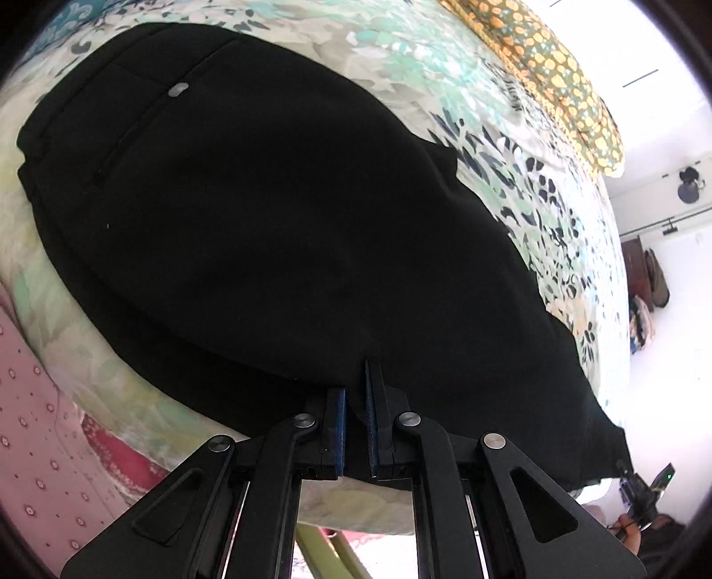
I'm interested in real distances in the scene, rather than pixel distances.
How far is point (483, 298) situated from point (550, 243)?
0.899 ft

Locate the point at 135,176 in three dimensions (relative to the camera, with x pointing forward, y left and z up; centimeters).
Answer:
(9.8, 11.1, 6.1)

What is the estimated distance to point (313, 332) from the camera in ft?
0.431

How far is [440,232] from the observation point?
7.12 inches

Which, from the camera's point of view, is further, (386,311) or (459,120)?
(459,120)

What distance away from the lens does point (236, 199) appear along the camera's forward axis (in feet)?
0.407

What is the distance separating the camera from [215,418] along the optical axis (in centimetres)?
10.9

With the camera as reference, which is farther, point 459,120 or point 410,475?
point 459,120

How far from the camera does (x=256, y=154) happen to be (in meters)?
0.127

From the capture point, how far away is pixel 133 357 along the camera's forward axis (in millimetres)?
96

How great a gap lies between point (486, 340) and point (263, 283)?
6.17 inches

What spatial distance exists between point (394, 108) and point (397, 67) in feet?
0.369

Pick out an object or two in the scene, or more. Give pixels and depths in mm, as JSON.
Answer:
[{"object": "small grey button", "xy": [179, 89], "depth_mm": 99}, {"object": "floral bedspread", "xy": [511, 147], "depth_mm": 361}, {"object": "pants", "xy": [285, 232], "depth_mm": 132}]

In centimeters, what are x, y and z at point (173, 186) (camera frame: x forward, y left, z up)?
(10.9, 9.0, 5.4)

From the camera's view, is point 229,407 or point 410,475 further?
point 229,407

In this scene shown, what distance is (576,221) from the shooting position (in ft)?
1.433

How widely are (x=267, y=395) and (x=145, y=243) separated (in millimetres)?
96

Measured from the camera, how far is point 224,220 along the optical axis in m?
0.119
